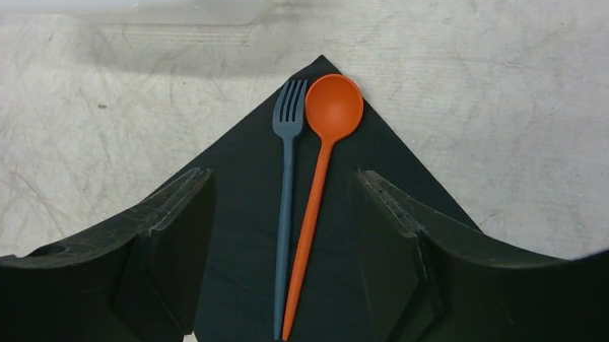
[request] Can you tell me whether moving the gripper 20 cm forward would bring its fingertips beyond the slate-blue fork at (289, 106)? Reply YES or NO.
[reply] YES
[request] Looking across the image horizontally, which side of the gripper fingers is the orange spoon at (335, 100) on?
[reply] right
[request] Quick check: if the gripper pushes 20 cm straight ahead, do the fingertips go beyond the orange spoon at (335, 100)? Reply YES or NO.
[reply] YES
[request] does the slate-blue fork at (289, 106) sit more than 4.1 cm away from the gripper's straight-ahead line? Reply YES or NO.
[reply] YES
